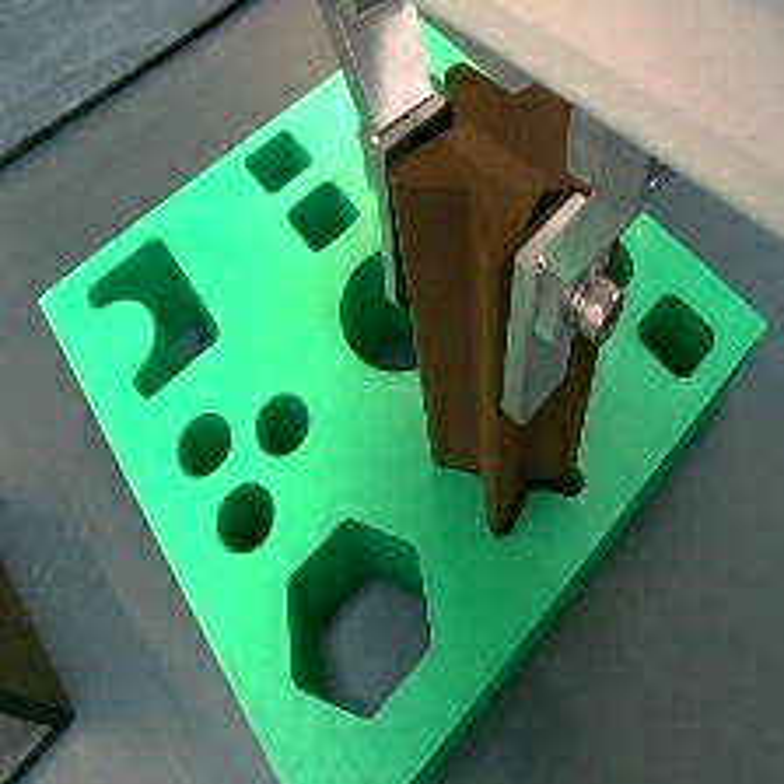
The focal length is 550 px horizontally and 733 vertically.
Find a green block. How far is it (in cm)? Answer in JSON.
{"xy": [218, 348], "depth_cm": 23.6}
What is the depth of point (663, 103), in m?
0.071
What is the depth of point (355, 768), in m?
0.174
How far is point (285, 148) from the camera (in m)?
0.289
